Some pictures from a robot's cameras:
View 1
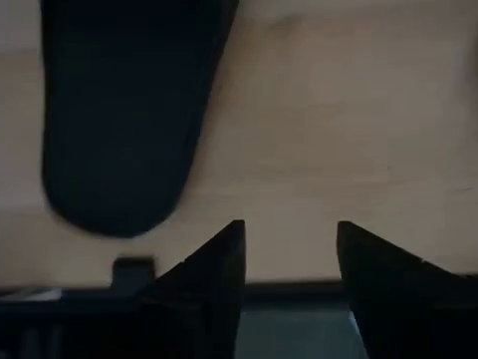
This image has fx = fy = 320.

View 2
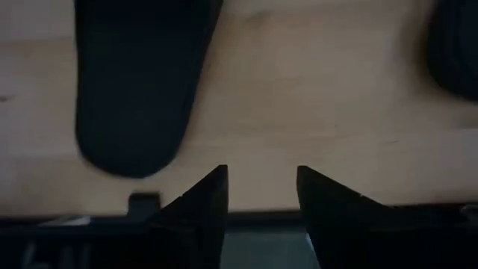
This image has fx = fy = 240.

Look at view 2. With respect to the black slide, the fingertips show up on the right side of the frame.
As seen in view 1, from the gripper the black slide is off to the left.
